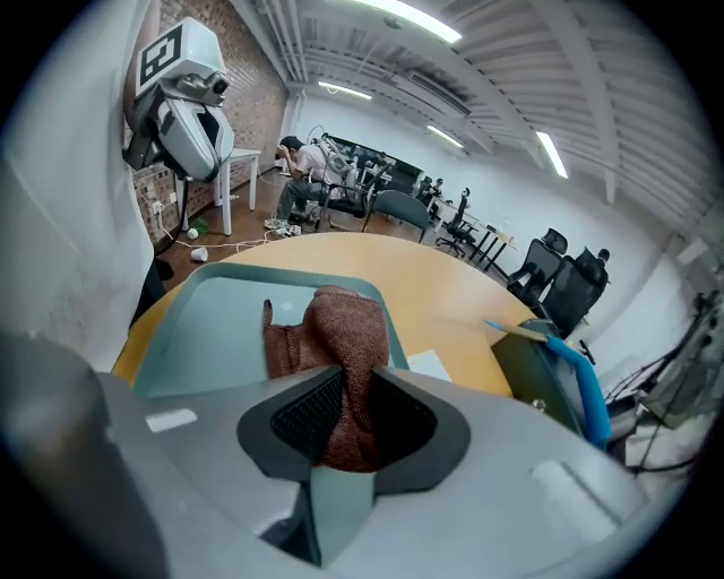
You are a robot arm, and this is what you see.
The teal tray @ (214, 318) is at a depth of 0.5 ft.
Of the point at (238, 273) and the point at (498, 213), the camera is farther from the point at (498, 213).
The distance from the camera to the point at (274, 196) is 8.0 ft.
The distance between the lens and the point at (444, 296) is 1.0 ft.
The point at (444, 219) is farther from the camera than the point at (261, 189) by 4.2 ft.
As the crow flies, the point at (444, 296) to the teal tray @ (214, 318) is 1.2 ft.
